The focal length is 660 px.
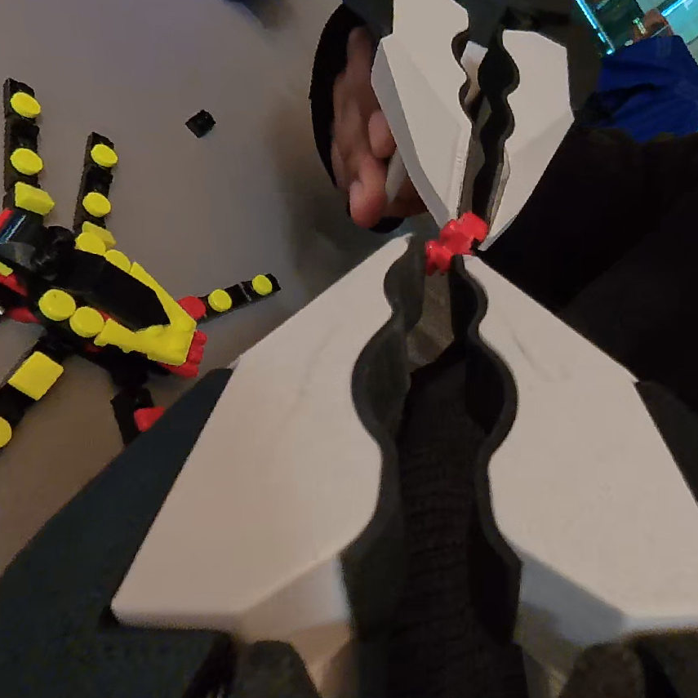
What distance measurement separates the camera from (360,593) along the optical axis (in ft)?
0.237

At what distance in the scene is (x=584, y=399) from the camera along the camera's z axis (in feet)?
0.285

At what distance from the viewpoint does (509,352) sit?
9.8cm

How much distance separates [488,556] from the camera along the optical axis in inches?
2.86

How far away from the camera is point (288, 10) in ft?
1.472

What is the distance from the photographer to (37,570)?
0.248ft
